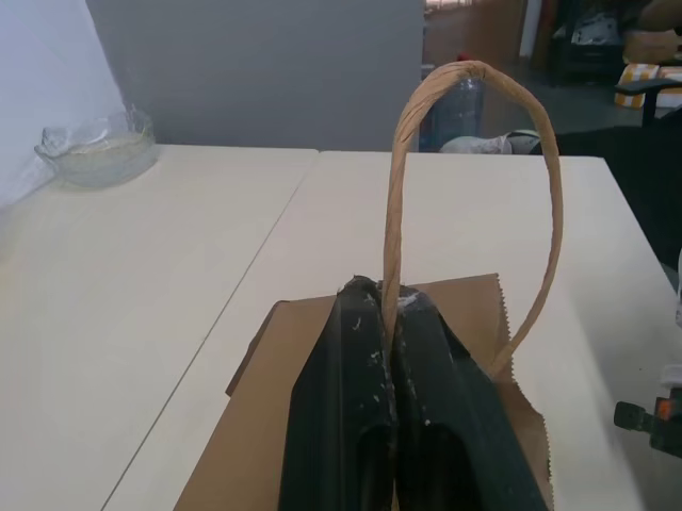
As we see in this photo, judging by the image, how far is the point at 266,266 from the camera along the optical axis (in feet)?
1.425

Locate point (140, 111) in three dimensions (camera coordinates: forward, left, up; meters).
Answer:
(0.791, 0.380, 0.279)

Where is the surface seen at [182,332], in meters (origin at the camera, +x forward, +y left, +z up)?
(0.371, 0.140, -0.066)

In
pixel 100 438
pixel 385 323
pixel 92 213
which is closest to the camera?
pixel 385 323

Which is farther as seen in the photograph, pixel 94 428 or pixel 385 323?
pixel 94 428

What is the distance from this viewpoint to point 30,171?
624 millimetres

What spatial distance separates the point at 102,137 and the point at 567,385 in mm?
724

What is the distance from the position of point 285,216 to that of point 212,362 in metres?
0.216

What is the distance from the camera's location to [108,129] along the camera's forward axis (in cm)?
68.5

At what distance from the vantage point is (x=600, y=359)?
12.25 inches

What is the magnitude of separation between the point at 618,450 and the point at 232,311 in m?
0.309

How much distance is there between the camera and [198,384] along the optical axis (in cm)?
32.6

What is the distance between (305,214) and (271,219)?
0.135 ft

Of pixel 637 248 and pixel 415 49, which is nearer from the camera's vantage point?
pixel 637 248

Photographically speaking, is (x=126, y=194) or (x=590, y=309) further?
(x=126, y=194)

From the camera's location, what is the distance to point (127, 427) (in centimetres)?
30.2

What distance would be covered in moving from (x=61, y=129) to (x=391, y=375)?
30.43 inches

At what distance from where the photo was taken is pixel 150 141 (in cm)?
65.8

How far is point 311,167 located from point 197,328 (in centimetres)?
31.2

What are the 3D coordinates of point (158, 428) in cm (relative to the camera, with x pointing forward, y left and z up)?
(29.9, 13.1, -12.2)

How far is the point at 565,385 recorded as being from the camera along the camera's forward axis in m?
0.296

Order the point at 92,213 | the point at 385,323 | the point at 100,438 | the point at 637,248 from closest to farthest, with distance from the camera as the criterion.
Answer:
the point at 385,323
the point at 100,438
the point at 637,248
the point at 92,213

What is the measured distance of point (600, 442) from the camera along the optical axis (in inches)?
10.37
